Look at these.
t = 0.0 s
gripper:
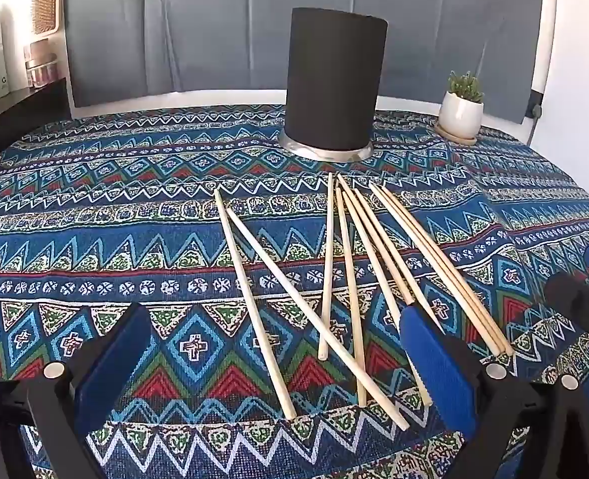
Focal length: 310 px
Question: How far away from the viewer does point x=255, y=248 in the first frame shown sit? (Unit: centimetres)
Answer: 20.4 centimeters

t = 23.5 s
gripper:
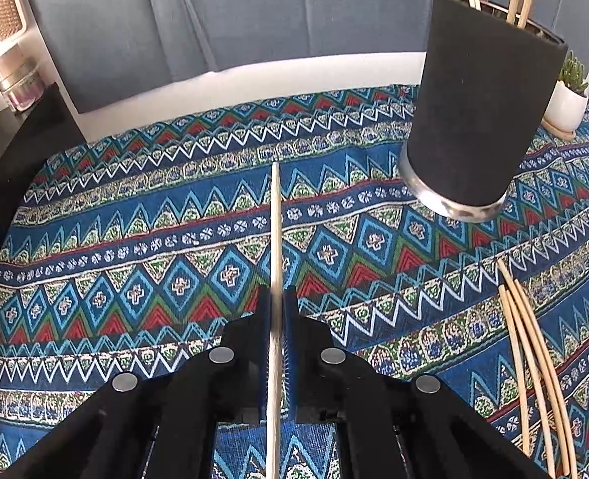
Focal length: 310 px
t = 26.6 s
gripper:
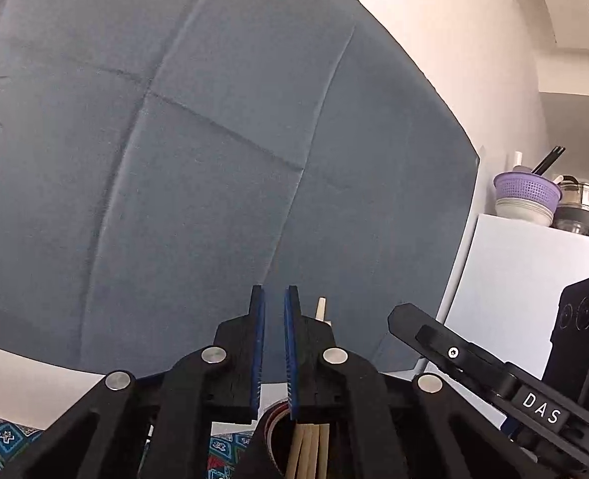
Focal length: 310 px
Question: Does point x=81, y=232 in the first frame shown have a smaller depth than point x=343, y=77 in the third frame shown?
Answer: yes

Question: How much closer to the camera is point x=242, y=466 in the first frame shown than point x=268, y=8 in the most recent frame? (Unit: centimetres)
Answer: 19.2 centimeters

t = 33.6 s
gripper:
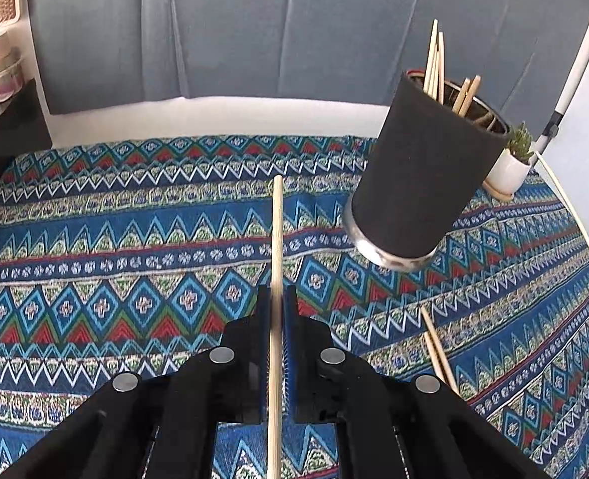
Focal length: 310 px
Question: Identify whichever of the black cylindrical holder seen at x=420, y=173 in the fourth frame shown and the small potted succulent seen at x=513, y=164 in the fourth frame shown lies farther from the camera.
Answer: the small potted succulent

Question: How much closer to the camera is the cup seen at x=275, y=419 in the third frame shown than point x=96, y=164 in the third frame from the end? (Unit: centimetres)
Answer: 17.6 centimeters

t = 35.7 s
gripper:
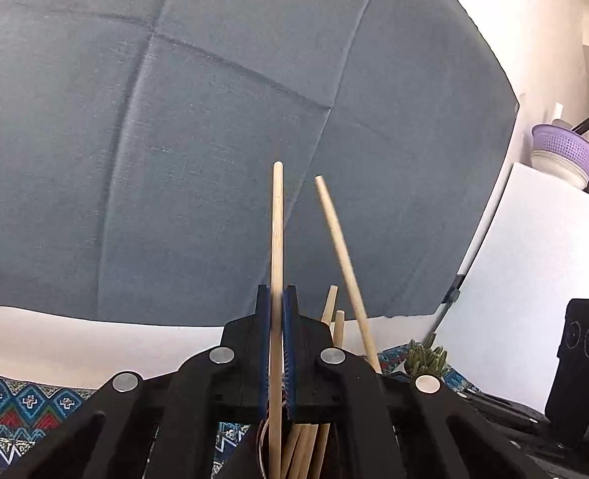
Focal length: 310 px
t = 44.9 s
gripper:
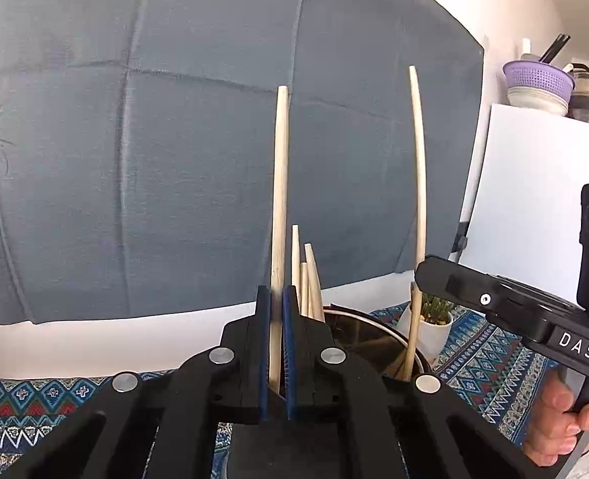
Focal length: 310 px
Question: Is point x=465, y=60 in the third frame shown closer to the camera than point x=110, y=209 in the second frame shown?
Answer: no

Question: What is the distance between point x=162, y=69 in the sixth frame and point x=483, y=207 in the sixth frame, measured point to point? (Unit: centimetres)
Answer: 84.4 centimeters

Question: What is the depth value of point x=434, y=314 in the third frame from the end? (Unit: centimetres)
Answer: 27.0 centimeters

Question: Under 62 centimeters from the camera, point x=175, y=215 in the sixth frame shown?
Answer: yes

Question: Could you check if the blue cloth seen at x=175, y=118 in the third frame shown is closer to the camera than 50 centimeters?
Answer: yes

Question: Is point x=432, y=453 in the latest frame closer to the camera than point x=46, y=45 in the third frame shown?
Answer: yes

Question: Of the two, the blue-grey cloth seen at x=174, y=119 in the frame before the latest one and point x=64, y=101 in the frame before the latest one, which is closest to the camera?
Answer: point x=64, y=101 in the frame before the latest one

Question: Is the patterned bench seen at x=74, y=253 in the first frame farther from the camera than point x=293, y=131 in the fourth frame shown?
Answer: no

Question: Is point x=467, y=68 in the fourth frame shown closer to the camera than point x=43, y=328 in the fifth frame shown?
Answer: no

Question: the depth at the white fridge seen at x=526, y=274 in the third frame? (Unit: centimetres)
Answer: 65.5 centimeters

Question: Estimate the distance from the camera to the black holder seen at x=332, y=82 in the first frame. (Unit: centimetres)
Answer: 28.0 centimeters

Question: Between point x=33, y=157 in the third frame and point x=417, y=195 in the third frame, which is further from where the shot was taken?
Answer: point x=417, y=195 in the third frame

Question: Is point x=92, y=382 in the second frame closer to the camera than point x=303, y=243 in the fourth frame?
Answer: yes

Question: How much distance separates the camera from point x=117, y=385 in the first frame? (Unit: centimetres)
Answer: 7.5 centimeters

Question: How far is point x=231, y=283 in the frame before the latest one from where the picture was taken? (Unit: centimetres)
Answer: 36.5 centimeters

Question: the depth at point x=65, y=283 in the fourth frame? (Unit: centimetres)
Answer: 21.2 centimeters

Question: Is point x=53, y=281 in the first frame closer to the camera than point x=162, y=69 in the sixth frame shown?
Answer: yes

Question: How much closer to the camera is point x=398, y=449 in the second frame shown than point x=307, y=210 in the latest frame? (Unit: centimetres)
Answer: 40.1 centimeters

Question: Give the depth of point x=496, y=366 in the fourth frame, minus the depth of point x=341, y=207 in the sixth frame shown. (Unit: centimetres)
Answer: -24.7 centimeters

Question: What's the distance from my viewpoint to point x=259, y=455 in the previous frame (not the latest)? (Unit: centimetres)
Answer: 9.7 centimeters

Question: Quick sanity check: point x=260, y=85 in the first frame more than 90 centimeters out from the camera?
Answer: no

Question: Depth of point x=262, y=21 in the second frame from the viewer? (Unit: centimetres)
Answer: 34.1 centimeters

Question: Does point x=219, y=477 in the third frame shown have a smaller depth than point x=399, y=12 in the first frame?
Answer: yes

